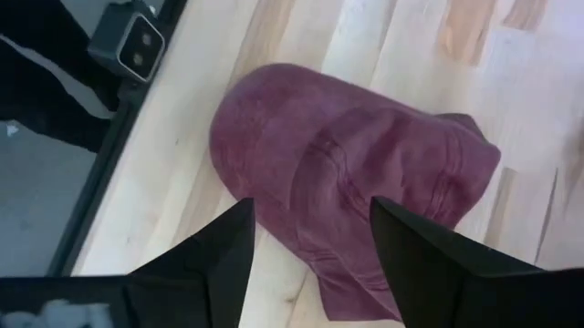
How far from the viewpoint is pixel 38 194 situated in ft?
0.868

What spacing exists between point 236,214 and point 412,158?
0.520ft

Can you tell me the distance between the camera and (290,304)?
0.813ft

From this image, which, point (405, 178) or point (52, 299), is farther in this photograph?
point (405, 178)

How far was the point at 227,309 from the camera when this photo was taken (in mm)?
74

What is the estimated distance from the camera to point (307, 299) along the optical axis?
247 millimetres

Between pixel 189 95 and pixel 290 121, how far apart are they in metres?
0.111

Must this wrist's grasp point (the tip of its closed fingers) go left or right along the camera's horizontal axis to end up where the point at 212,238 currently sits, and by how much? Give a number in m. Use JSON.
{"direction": "left", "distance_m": 0.030}

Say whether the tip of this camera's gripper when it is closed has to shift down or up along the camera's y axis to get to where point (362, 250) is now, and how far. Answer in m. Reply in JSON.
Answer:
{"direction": "down", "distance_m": 0.040}

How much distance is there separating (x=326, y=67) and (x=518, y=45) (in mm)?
177

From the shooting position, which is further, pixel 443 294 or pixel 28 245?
pixel 28 245

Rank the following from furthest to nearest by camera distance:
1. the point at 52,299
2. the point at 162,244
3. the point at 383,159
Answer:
the point at 162,244 → the point at 383,159 → the point at 52,299

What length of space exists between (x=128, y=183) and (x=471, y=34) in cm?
34.0

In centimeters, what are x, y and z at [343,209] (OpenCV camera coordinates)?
(3.7, 3.1, 20.7)

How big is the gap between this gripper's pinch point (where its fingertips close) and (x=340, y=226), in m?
0.102

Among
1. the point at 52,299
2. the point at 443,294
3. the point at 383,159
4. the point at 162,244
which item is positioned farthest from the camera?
the point at 162,244

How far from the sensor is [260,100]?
223mm

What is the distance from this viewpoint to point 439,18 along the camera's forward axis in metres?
0.275

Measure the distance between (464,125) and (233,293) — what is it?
0.212 m

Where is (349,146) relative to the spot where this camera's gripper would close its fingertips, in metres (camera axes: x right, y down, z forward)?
(0.031, -0.032, 0.103)

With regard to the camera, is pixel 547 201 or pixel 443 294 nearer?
pixel 443 294

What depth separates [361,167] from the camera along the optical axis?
0.695 feet

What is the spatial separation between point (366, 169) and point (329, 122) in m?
0.043

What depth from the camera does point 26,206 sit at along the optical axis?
26.4 centimetres

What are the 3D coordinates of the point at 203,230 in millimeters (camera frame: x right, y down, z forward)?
(-23, 18, 79)

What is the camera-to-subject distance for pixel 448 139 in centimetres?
20.6

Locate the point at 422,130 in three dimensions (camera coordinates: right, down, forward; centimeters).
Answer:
(9.2, -2.4, 20.7)
